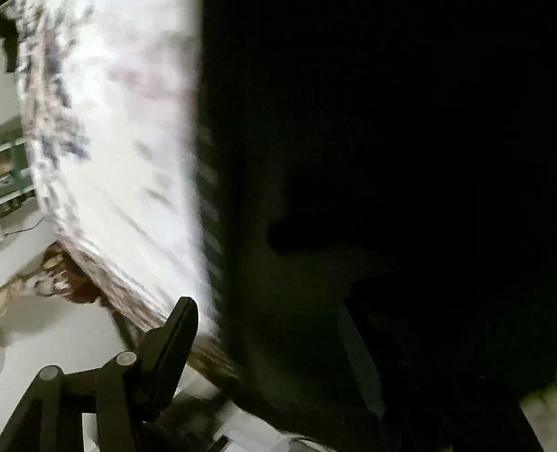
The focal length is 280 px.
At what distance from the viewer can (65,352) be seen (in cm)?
187.9

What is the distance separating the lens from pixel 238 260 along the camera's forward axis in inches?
7.15

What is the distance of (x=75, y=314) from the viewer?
196.7cm

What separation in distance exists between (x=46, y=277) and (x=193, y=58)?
7.166ft

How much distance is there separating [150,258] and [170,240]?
0.059m

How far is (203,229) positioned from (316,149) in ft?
0.343

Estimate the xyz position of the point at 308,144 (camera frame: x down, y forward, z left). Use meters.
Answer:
(-0.036, 0.121, -0.013)

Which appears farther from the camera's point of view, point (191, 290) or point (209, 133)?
point (191, 290)

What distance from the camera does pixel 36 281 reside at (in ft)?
4.917

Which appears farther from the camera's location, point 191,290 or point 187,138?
point 191,290

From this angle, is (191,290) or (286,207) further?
(191,290)

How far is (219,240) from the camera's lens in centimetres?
18.5

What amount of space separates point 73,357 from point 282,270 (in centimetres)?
291.2

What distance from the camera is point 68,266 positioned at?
4.858 ft

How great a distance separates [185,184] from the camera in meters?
0.183

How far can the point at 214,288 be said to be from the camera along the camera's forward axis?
21.2cm

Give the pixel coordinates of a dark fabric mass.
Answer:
[430, 102]

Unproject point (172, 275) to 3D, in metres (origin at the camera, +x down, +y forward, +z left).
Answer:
(0.045, 0.247, 0.097)
